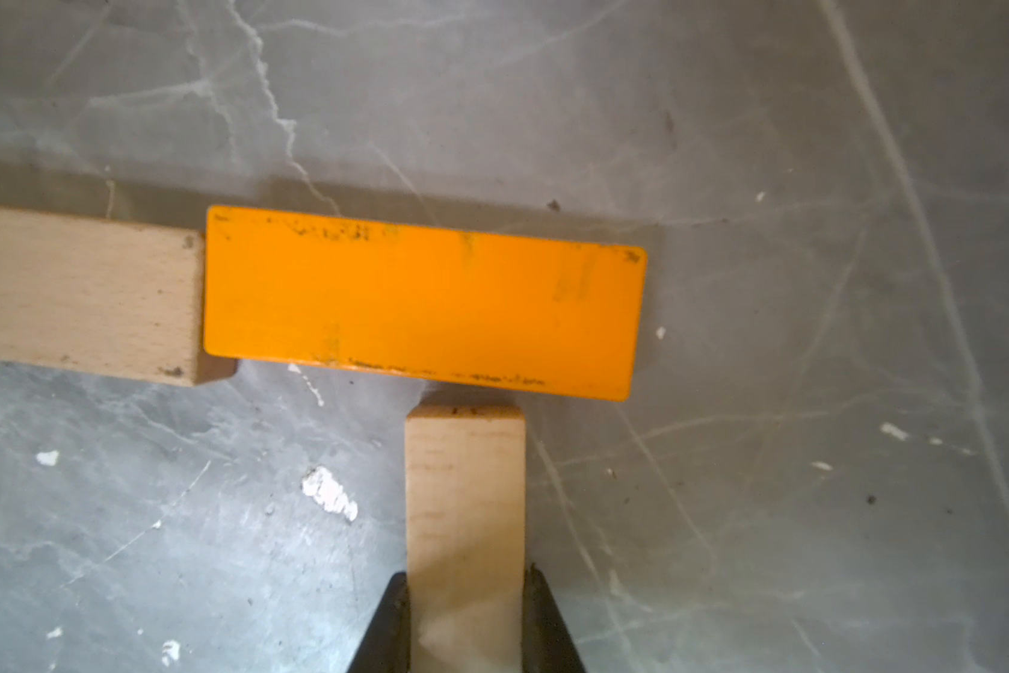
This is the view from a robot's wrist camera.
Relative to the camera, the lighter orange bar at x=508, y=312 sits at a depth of 3in.
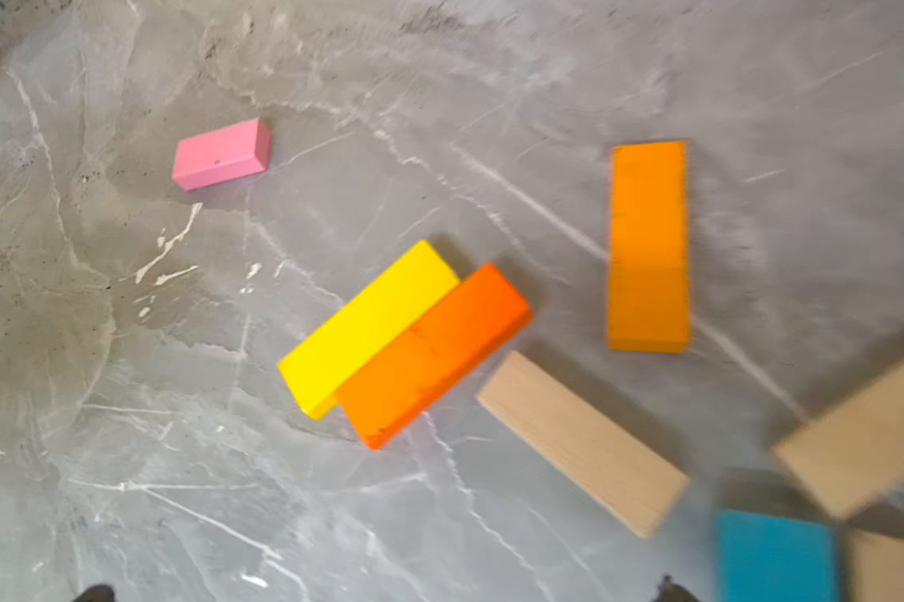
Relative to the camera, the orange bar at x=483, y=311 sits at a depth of 9in.
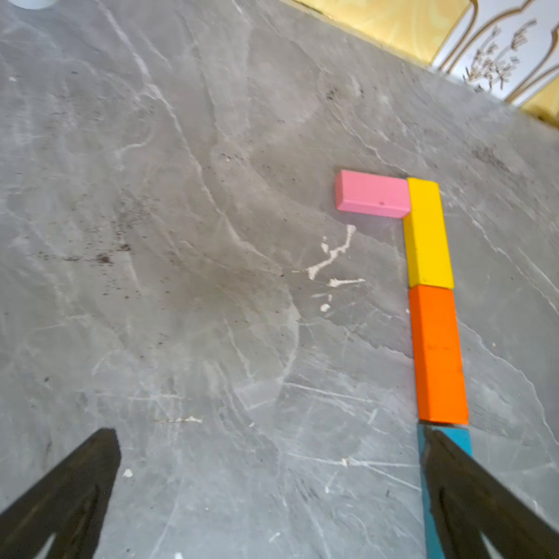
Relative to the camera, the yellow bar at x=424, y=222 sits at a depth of 10in.
